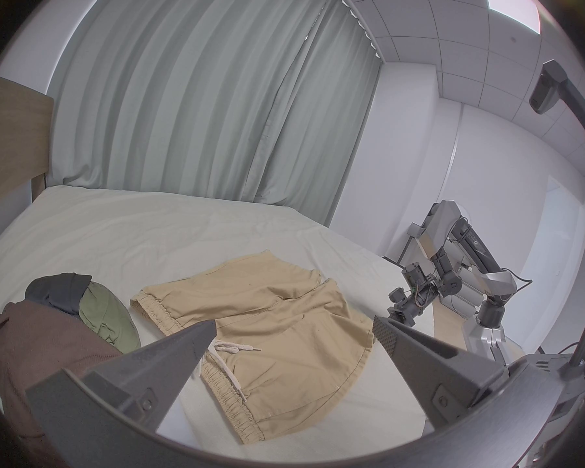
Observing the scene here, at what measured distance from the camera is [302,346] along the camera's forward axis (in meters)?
0.291

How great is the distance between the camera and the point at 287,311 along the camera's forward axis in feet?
1.172

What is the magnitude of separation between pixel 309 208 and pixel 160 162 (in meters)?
1.575

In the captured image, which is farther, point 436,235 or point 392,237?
point 392,237

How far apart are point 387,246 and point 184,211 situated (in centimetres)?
241.0

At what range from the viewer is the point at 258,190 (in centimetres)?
149.8

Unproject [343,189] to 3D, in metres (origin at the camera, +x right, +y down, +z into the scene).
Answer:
(0.684, -0.604, 2.188)

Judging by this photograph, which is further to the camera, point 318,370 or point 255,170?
point 255,170

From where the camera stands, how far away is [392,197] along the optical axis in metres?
2.047

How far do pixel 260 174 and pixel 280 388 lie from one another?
137.8cm

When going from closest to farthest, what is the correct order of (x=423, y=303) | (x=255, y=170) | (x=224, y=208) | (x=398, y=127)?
(x=423, y=303) → (x=224, y=208) → (x=255, y=170) → (x=398, y=127)

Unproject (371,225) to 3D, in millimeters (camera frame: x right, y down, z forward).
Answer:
(1094, -122, 2208)

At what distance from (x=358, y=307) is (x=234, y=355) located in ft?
1.278

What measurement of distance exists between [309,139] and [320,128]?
203mm

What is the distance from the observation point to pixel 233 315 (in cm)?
27.6

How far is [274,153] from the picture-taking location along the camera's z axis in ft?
4.521

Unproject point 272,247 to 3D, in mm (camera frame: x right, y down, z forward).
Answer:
(-83, 56, 693)

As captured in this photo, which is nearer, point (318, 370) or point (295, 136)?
point (318, 370)

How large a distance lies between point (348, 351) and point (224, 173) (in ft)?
4.241

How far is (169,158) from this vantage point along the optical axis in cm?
84.9

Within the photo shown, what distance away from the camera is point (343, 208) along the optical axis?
7.493 ft

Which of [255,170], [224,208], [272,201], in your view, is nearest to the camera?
[224,208]

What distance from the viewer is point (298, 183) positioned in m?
1.729
